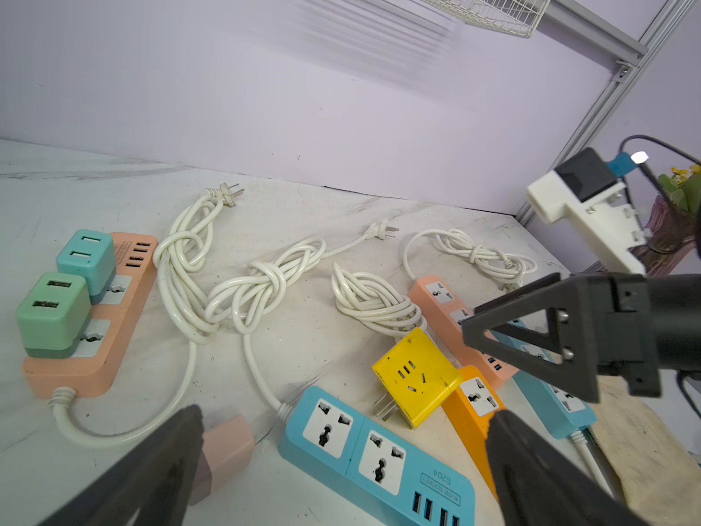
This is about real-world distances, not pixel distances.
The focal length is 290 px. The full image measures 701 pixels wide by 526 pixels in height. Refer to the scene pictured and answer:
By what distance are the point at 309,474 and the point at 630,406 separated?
43.1 centimetres

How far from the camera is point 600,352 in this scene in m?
0.18

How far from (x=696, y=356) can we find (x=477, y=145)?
56.7cm

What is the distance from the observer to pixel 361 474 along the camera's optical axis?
0.743 feet

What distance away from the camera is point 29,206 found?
13.67 inches

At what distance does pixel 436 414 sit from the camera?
317 mm

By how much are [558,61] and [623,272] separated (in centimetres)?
59.4

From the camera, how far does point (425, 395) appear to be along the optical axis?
257 mm

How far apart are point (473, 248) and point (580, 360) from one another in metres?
0.40

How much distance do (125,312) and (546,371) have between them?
13.05 inches

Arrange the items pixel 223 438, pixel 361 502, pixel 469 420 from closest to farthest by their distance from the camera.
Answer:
pixel 223 438 < pixel 361 502 < pixel 469 420

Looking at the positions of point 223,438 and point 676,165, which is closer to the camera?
point 223,438

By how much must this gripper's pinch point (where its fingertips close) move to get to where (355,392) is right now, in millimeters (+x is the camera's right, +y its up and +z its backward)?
(5, -76, -211)

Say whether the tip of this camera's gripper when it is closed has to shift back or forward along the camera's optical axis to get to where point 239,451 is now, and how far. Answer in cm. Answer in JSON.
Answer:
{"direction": "forward", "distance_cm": 11.2}

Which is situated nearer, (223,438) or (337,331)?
(223,438)

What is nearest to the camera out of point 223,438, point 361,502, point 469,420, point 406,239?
point 223,438

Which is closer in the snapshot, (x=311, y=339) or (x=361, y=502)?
(x=361, y=502)

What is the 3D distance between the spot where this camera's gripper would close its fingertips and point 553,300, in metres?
0.15

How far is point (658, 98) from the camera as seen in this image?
593 millimetres

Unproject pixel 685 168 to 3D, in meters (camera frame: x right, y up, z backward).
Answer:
(0.632, 0.168, -0.556)

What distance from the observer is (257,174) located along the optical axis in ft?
1.79

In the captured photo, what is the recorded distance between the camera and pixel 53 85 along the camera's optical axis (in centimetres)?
39.3

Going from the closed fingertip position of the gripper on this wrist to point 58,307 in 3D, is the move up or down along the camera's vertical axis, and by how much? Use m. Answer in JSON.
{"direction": "up", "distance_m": 0.021}

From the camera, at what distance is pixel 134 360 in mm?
264

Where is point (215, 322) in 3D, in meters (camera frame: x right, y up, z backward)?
(-0.135, -0.055, -0.295)

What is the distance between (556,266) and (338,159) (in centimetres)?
55.5

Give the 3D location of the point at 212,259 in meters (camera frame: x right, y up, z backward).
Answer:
(-0.177, 0.004, -0.376)
